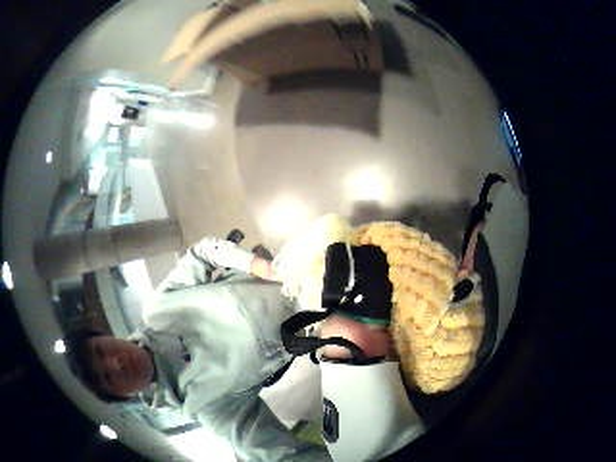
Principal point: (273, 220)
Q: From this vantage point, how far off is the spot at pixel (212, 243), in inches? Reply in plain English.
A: From the viewpoint of this photo, the spot at pixel (212, 243) is 19 in away.
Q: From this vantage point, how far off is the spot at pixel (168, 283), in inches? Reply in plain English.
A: From the viewpoint of this photo, the spot at pixel (168, 283) is 16 in away.
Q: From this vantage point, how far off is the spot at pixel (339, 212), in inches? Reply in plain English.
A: From the viewpoint of this photo, the spot at pixel (339, 212) is 7 in away.
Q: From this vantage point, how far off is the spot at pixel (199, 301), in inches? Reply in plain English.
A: From the viewpoint of this photo, the spot at pixel (199, 301) is 13 in away.
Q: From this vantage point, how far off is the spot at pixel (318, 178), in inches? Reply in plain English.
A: From the viewpoint of this photo, the spot at pixel (318, 178) is 8 in away.
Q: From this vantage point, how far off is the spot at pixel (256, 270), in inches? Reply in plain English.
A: From the viewpoint of this photo, the spot at pixel (256, 270) is 16 in away.
